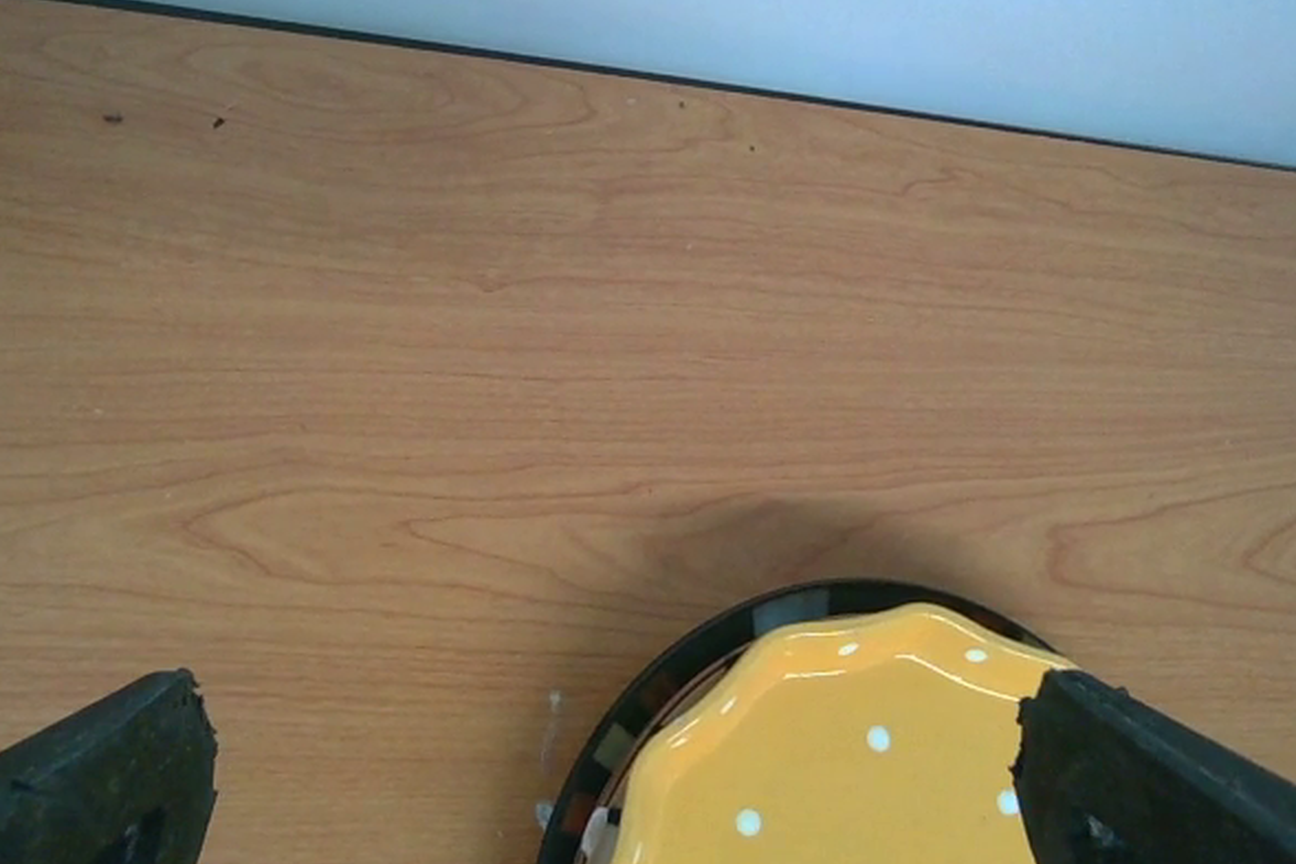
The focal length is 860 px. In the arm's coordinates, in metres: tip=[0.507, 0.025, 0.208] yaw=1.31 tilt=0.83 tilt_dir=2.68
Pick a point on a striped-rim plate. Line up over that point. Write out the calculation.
Striped-rim plate: pixel (667, 680)
Going straight down, the gripper lands at: (488, 743)
Gap right in the picture ≈ 0.050 m
Gap up in the picture ≈ 0.018 m
Picture right, in the arm's axes = (cos(yaw), sin(yaw)) = (cos(1.31), sin(1.31)) = (0.258, 0.966)
Picture up, in the arm's axes = (-sin(yaw), cos(yaw)) = (-0.966, 0.258)
Move = gap right * picture right + gap up * picture up = 0.050 * (0.258, 0.966) + 0.018 * (-0.966, 0.258) = (-0.004, 0.053) m
Target = tip + move = (0.507, 0.025) + (-0.004, 0.053) = (0.503, 0.078) m
Distance to move = sqrt((-0.004)^2 + 0.053^2) = 0.053 m
Lined up already (within 0.02 m)? 0.053 >= 0.02, so no
